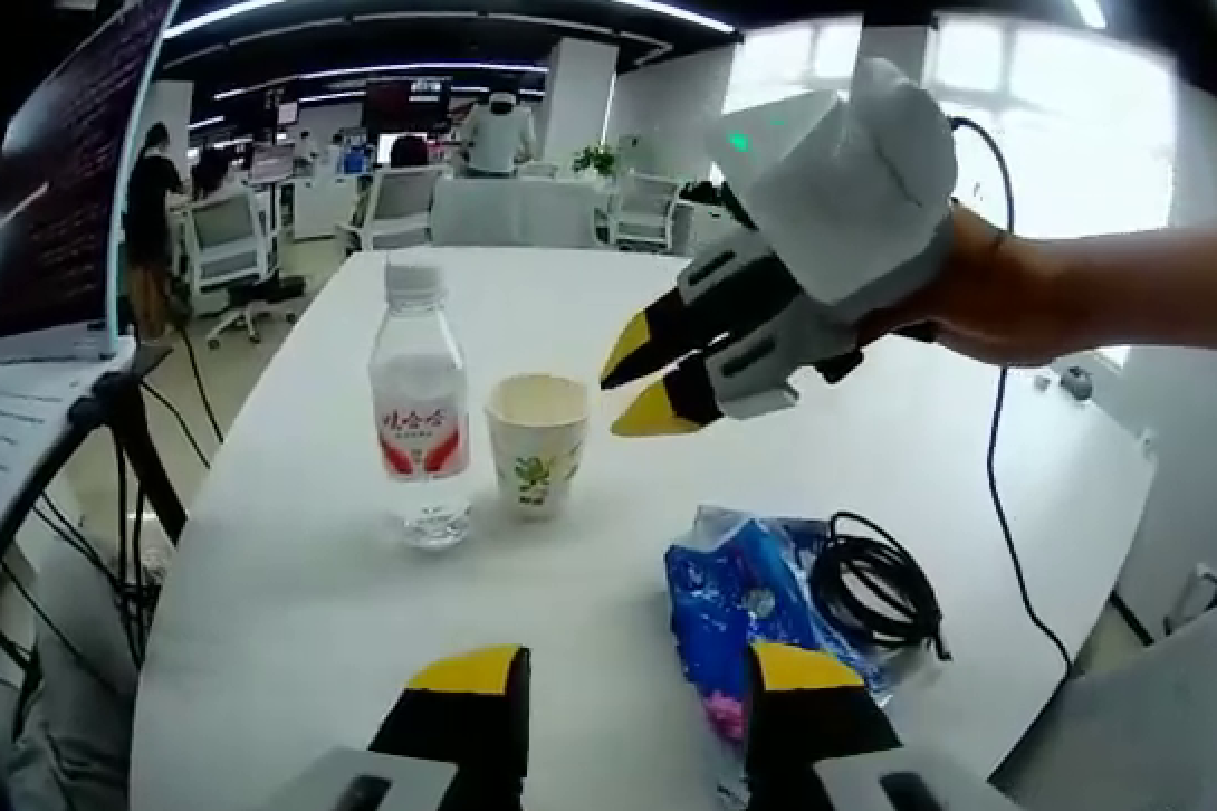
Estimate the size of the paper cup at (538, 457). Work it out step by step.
True size: about 9.6 cm
Opposite edges: (538, 376), (538, 517)
Size in pixels = 517 - 376 = 141 px
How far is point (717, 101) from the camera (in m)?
3.90
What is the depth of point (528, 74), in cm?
471.5
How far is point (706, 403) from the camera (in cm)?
20.6
